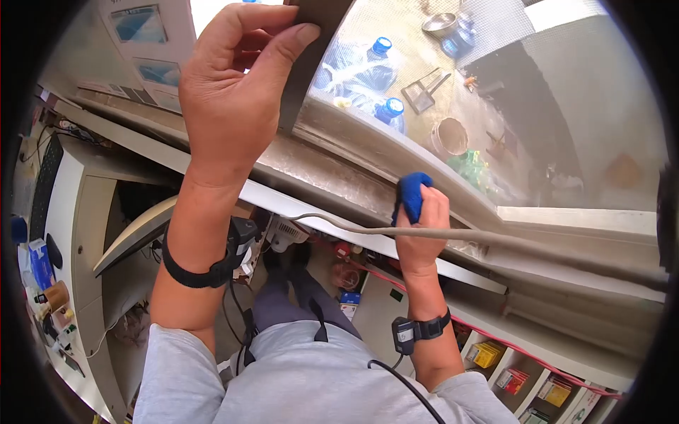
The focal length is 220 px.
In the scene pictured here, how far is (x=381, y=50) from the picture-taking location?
22.81 inches

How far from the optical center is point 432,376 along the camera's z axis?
281 millimetres

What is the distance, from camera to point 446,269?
652 mm

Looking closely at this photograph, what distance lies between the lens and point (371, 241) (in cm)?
51.3

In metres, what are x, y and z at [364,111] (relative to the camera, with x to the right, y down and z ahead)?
(0.069, -0.333, 0.619)

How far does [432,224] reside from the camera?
0.29m

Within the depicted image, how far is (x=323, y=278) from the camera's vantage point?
1387 mm

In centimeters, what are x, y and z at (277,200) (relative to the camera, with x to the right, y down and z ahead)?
(-13.9, -3.8, 45.7)

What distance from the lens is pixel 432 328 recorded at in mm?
311

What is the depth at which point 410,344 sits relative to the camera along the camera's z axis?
0.32 metres

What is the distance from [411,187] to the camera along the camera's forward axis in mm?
320
